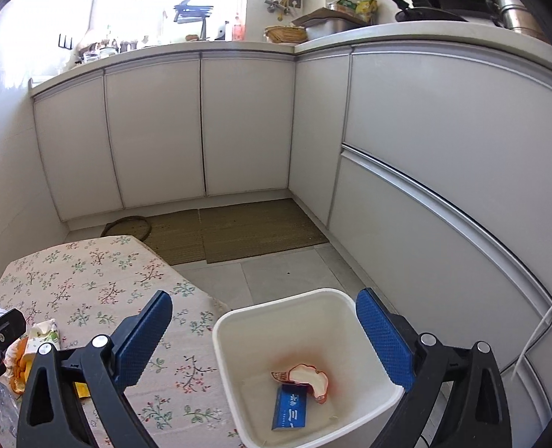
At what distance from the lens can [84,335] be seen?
0.228m

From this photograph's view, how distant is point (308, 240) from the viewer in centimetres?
91.9

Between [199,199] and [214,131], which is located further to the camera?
[199,199]

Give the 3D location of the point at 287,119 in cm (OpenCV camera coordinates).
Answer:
(5.3, -46.3, 94.6)

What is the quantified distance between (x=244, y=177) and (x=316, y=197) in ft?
1.163

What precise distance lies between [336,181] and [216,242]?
500mm

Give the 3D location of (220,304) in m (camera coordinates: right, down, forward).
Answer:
(-0.096, 0.140, 0.374)

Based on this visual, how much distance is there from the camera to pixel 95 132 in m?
0.660

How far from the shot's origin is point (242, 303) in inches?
25.20

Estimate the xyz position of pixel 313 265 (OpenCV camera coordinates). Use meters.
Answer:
(0.134, 0.147, 0.801)

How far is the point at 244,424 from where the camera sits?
18.1 cm

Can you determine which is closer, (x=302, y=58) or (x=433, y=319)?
(x=433, y=319)

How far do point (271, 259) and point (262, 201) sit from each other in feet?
1.396

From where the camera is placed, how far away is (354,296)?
68.1cm

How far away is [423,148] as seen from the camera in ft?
1.292

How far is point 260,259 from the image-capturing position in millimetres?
812

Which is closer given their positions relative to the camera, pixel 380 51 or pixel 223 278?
pixel 380 51

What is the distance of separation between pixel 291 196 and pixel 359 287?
0.633 metres

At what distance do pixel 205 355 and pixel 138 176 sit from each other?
860 mm

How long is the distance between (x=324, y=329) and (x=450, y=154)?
1.362 feet

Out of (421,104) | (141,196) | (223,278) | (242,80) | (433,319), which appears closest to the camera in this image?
(421,104)

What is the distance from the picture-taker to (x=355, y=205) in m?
0.658

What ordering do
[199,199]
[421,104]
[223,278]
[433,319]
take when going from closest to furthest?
[421,104] < [433,319] < [223,278] < [199,199]
